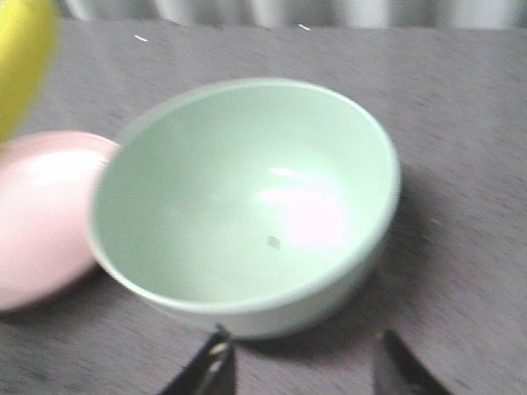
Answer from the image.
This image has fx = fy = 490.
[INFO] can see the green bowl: Yes
